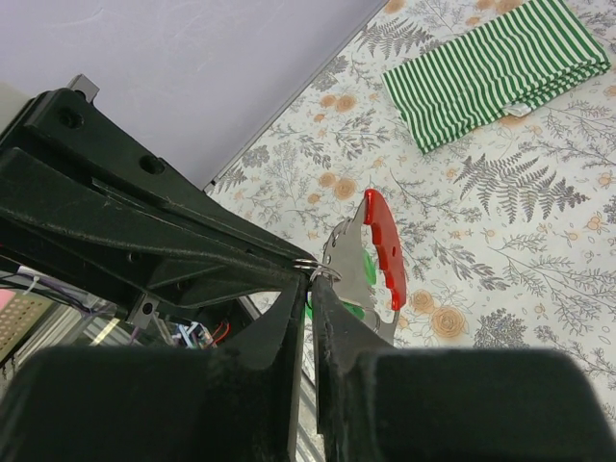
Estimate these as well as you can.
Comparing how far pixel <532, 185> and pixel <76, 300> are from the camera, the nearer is pixel <532, 185>.
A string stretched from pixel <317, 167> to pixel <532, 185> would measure 32.8 centimeters.
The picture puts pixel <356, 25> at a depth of 77.1 centimeters.
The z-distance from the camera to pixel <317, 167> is 65.2 centimeters.
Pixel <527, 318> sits 42.2 centimeters from the camera.
